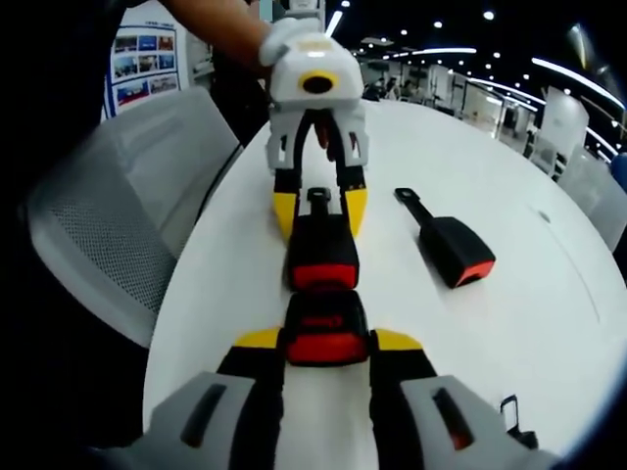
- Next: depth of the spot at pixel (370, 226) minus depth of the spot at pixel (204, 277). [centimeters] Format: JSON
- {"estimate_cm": 4.4}
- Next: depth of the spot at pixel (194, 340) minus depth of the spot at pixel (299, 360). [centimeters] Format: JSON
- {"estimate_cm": 2.0}
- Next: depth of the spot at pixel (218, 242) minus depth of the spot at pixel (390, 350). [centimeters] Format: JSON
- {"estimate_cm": 11.7}
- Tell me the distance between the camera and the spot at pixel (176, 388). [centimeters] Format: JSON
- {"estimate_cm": 9.1}
